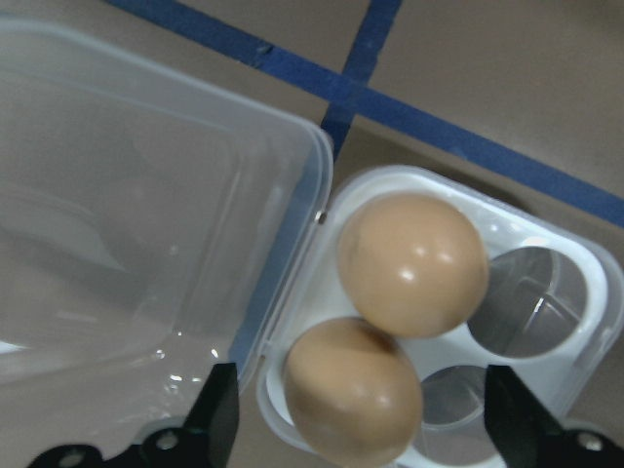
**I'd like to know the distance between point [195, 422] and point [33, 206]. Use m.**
About 0.107 m

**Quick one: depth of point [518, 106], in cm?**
About 16.3 cm

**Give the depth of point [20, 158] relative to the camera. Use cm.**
About 16.1 cm

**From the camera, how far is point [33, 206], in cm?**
About 16.5 cm

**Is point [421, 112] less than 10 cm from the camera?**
No

